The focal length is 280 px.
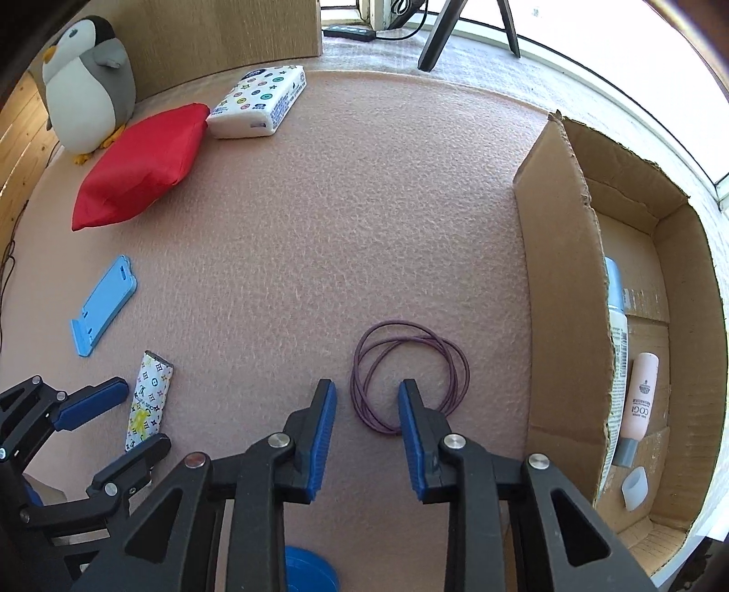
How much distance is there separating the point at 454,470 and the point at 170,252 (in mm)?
187

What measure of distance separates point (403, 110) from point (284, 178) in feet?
0.344

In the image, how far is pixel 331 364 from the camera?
0.425 feet

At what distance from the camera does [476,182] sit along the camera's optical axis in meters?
0.152

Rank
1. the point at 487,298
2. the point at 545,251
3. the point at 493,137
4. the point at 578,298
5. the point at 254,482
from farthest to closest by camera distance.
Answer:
the point at 493,137 > the point at 487,298 > the point at 545,251 > the point at 578,298 > the point at 254,482

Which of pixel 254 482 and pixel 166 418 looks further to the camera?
pixel 166 418

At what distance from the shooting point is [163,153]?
11.4cm

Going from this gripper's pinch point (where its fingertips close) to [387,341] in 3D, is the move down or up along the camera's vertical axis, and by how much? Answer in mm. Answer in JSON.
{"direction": "up", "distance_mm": 26}

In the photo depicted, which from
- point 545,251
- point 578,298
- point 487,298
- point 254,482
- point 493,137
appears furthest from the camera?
point 493,137

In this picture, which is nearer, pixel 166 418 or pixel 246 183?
pixel 166 418

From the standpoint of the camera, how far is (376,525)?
0.367ft

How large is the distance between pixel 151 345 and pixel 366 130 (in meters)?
0.194

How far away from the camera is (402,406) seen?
109 millimetres

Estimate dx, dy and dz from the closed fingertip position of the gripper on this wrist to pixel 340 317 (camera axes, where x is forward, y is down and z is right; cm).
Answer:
(0.5, -3.6, -1.3)

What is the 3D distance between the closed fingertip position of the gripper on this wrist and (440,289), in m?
0.062

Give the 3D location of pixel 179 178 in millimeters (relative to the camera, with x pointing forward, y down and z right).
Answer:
(119, -78, -105)

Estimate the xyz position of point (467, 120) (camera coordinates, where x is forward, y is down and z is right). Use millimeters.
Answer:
(167, -149, 76)

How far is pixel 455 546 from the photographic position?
0.045m

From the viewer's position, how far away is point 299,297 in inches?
5.38

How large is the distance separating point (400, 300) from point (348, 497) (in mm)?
100

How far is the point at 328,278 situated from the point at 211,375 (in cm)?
7.9

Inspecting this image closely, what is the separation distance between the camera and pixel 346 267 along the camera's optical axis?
0.140m

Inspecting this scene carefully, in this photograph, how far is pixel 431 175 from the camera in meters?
0.153

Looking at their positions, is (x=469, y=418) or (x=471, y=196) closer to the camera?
(x=469, y=418)

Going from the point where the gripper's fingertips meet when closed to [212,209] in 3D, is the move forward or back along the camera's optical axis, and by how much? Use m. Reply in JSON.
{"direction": "forward", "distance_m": 0.021}

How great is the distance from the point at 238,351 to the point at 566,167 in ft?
0.583

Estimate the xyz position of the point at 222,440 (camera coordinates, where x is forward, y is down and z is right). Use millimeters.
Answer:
(121, 63, -73)
